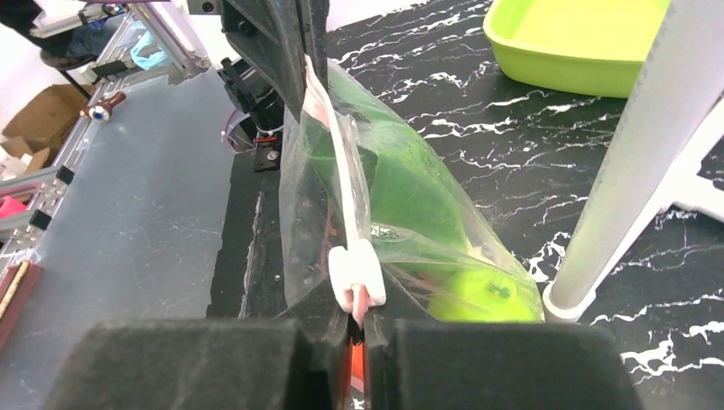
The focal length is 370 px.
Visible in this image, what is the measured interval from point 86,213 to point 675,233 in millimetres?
866

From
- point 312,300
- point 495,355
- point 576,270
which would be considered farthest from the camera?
point 576,270

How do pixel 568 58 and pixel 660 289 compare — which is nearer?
pixel 660 289

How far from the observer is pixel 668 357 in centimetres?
31.8

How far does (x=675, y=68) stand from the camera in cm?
11.9

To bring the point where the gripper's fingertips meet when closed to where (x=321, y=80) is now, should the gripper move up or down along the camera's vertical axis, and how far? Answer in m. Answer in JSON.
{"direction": "up", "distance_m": 0.077}

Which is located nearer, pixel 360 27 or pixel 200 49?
pixel 360 27

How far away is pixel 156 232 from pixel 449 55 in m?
0.561

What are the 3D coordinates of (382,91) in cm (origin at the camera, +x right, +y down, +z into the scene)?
(3.3, -19.7, 62.2)

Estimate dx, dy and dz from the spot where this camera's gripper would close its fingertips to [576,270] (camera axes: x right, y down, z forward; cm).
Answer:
(14.8, 2.3, 10.1)

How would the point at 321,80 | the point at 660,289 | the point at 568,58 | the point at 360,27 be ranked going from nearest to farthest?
1. the point at 321,80
2. the point at 660,289
3. the point at 568,58
4. the point at 360,27

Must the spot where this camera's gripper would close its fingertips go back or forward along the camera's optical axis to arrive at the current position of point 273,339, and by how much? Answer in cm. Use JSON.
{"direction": "back", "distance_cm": 11.6}

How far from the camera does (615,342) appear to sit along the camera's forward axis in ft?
1.095

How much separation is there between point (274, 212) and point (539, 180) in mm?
356

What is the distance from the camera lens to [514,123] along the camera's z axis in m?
0.506

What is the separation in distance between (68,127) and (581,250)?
2.504 meters

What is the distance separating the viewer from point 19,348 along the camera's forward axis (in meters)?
0.528

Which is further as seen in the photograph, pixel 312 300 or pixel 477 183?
pixel 477 183

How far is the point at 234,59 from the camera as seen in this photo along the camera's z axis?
19.95 inches

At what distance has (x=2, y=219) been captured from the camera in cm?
68.5

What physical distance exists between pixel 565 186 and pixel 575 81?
152mm

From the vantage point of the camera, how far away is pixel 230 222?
549 mm

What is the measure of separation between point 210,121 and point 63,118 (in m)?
1.873

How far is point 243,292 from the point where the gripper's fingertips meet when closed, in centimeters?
36.9

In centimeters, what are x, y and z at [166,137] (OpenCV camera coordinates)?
(-38.8, -14.0, 72.7)

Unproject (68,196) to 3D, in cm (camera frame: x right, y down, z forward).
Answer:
(-57.0, -2.3, 71.0)

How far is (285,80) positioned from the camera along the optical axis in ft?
0.575
